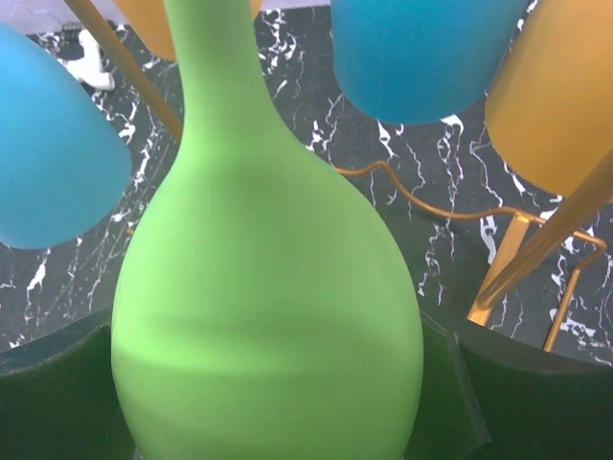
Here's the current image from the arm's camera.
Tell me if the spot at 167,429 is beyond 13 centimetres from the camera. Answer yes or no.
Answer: No
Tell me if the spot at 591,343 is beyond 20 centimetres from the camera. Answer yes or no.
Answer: Yes
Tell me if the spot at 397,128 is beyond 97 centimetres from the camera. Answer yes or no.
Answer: No
